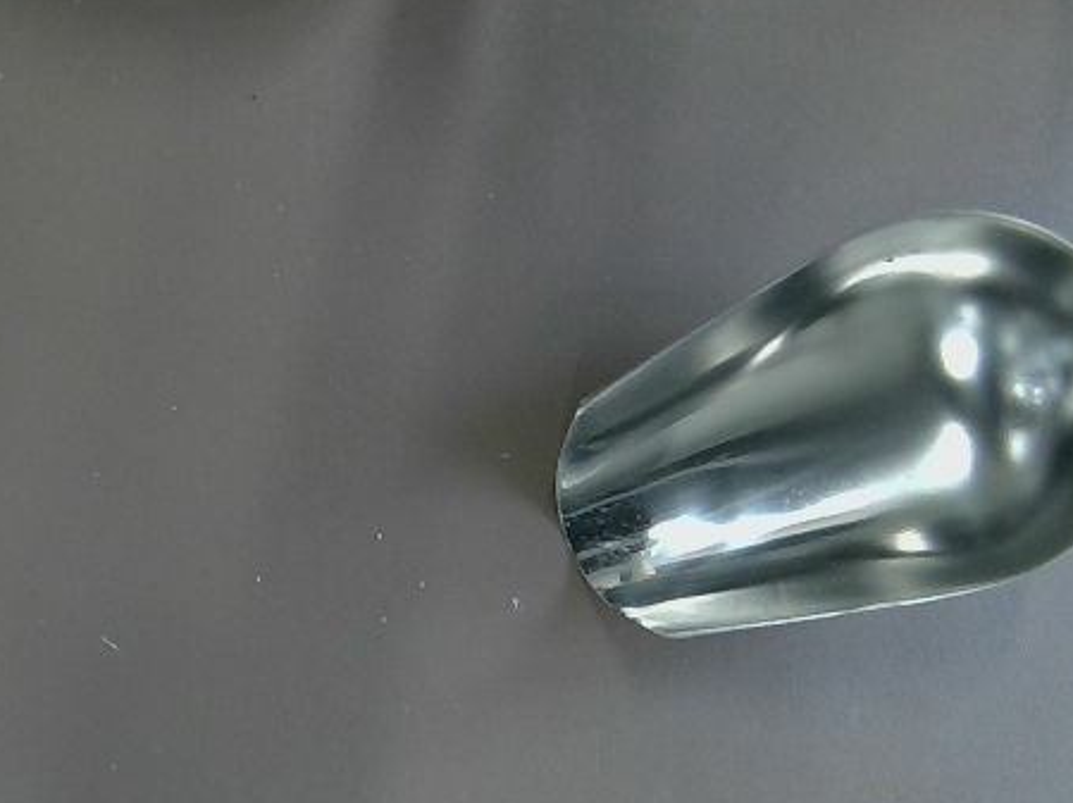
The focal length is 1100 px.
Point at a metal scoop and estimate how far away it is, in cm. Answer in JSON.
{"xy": [912, 422], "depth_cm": 29.7}
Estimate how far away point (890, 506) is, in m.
0.298
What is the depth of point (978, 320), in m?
0.293
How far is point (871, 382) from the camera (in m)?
0.298
